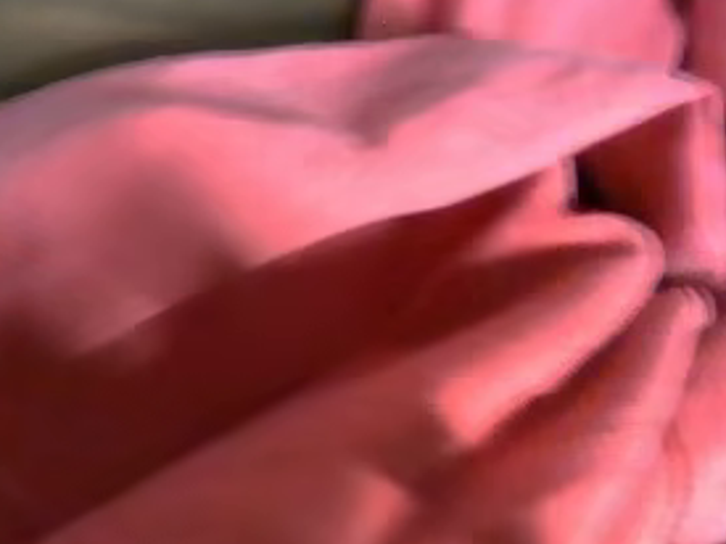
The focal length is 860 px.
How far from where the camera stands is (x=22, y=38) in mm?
128

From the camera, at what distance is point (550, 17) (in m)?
0.237

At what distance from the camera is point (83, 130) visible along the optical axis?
0.112m

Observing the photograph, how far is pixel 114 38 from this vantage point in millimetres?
140

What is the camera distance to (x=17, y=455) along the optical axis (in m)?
0.107

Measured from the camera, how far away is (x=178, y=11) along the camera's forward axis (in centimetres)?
15.2

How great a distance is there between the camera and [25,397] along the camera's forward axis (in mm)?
108

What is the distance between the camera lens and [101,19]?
5.48 inches
